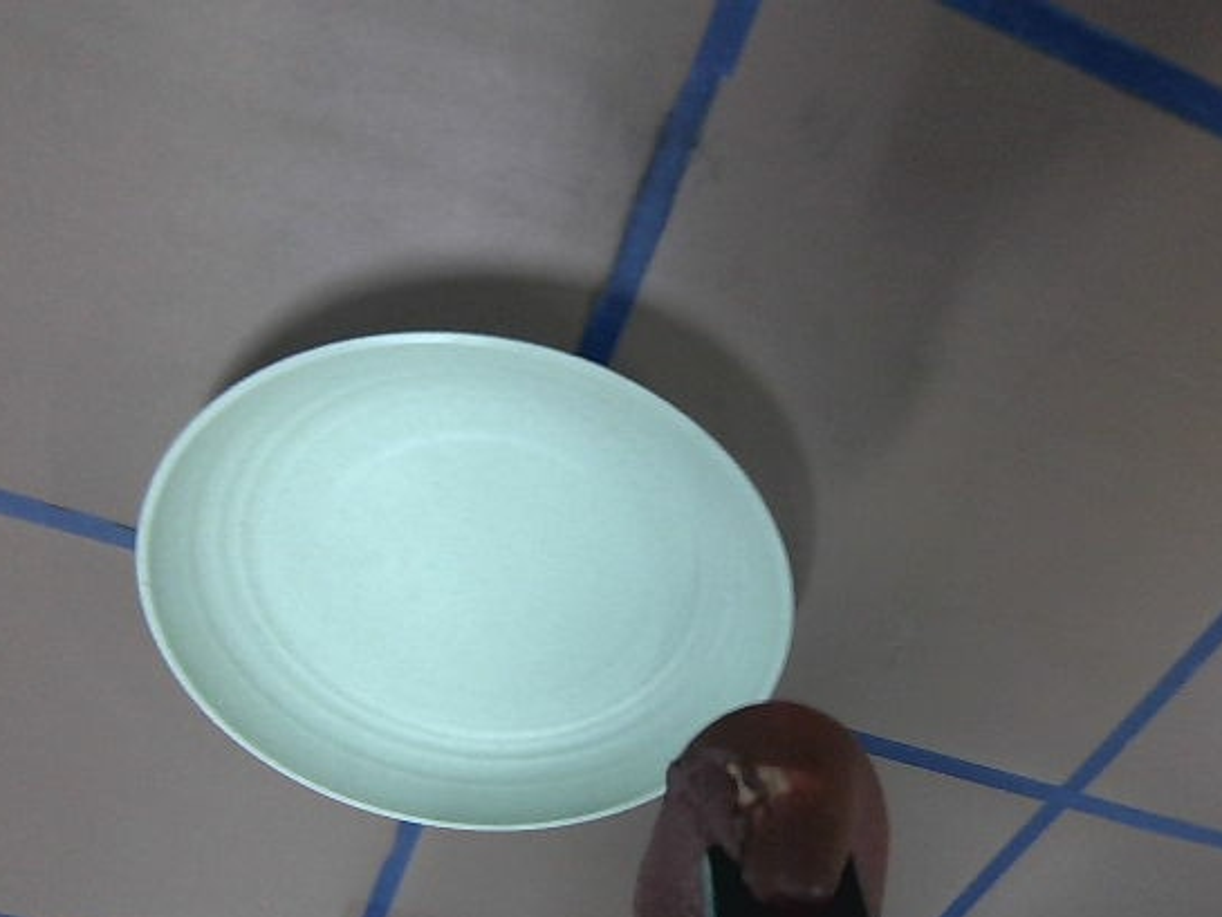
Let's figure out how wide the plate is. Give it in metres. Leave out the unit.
0.202
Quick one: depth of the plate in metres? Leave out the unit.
0.345
